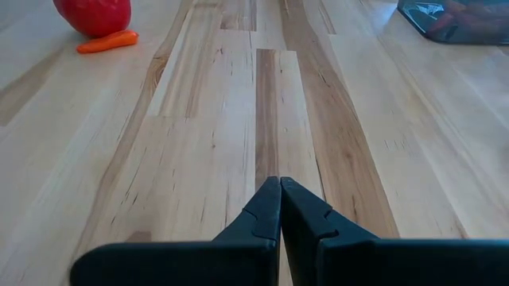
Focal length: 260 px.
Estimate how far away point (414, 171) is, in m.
0.188
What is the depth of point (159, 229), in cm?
14.6
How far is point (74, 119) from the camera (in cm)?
19.4
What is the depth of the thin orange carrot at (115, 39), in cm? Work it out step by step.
Real size: about 5.7 cm
Edges: (77, 48), (137, 35)
Apparent size = sqrt((137 - 77)^2 + (48 - 35)^2) = 61 px
Depth = focal length * real size / apparent size = 260 * 5.7 / 61 = 24.3 cm
